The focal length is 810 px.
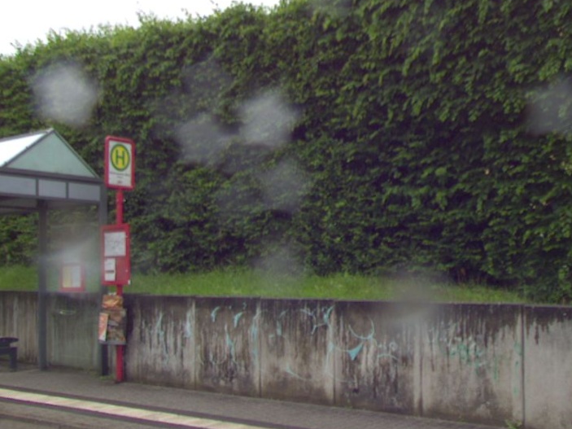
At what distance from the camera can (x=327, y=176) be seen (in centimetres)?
1077

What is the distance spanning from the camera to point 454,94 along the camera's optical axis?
30.9 ft

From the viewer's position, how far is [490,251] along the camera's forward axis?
9.67 metres

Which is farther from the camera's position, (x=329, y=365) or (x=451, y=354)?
(x=329, y=365)

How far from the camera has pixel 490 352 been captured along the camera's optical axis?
7.18m

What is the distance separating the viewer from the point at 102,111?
13.6 m

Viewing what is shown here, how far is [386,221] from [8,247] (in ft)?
27.9

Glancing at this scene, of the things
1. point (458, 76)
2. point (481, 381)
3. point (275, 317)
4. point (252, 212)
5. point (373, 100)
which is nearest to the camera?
point (481, 381)

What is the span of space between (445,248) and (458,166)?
100 cm

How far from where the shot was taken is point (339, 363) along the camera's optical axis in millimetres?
8177

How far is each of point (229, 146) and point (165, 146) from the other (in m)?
1.52

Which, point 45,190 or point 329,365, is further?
point 45,190

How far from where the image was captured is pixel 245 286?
10548mm

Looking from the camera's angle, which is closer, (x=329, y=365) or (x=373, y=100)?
(x=329, y=365)

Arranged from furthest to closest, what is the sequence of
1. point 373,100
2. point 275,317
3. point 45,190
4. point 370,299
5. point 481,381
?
point 373,100 → point 45,190 → point 275,317 → point 370,299 → point 481,381

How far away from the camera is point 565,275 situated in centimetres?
885

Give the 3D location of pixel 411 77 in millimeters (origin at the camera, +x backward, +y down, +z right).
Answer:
(-9900, -1599, 1513)

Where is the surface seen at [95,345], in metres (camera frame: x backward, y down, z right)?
(-11.25, 1.79, -2.66)

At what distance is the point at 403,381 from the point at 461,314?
86 cm

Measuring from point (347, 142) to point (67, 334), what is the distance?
4.85 metres

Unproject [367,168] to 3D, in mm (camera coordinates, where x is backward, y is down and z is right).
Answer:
(-10761, -591, 1079)

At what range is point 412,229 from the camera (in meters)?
11.5

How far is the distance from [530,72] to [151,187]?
21.3ft
